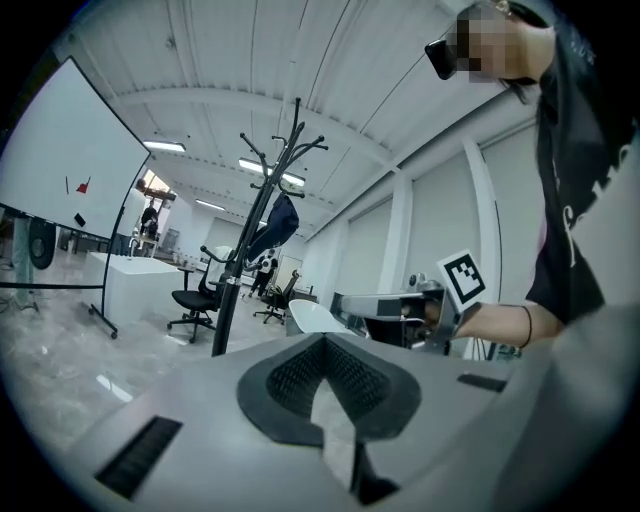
> How much larger is the depth of pixel (433,229) than that of pixel (455,273)? Answer in a sentence.
Behind pixel (455,273), at a greater camera distance, sits pixel (433,229), by 1.15 m.
> Compute the depth of pixel (463,262) in camera coordinates. Tell me briefly.
The camera's distance to pixel (463,262) comes out to 0.15 m.
> Pixel (235,332) — depth? Tell me briefly.
The camera is separated from pixel (235,332) by 1.91 m.
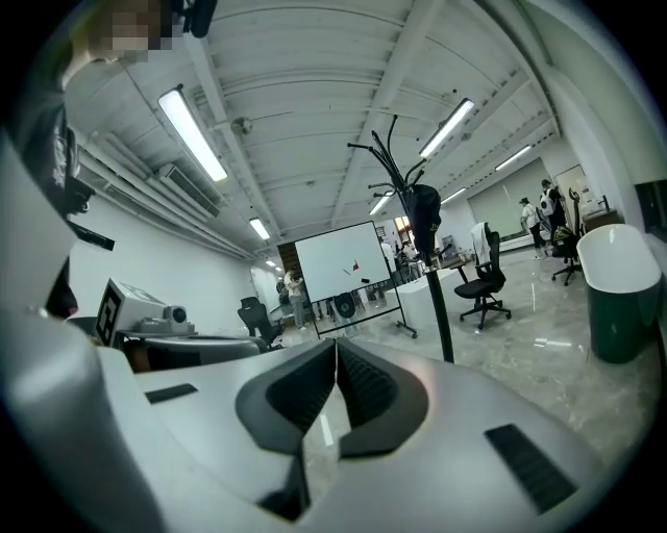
> How much larger is the depth of pixel (462,261) than that of pixel (240,288)? Answer in a sentence.
Behind pixel (240,288), at a greater camera distance, sits pixel (462,261), by 1.15 m.
> Compute the depth of pixel (403,203) in camera coordinates. Tell me briefly.
The camera's distance to pixel (403,203) comes out to 0.69 m.
> Pixel (383,339) — depth? Tell me briefly.
The camera is separated from pixel (383,339) by 2.14 m.
